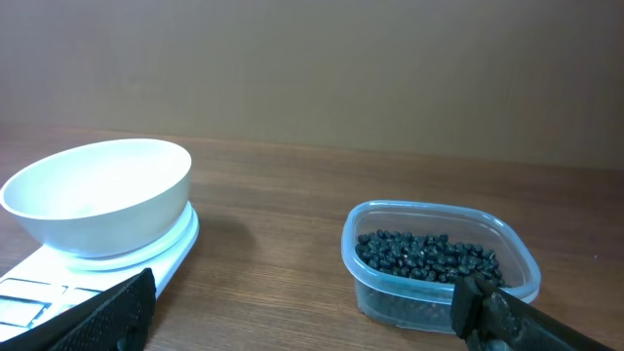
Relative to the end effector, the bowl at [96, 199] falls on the left.
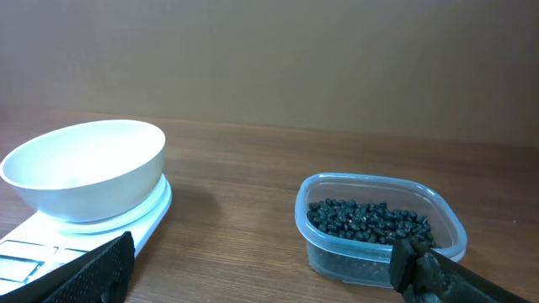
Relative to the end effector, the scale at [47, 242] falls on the left.
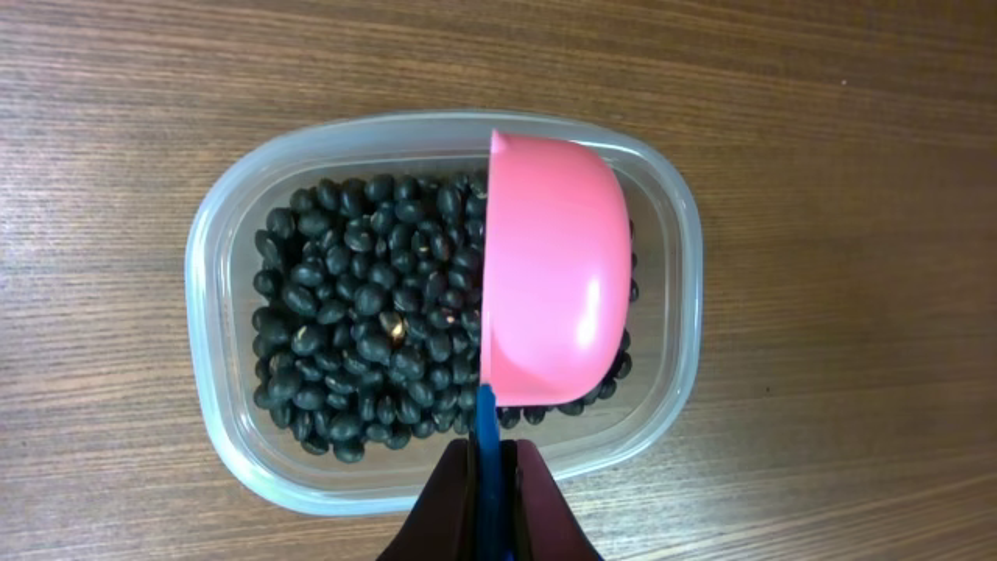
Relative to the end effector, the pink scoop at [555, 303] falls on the right.
